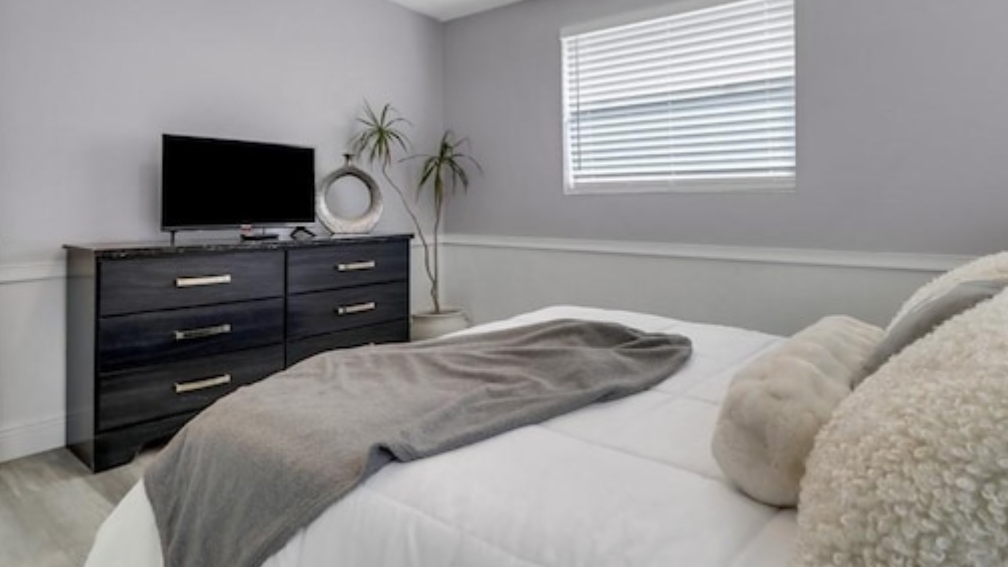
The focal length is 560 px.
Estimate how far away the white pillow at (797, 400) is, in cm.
92.6
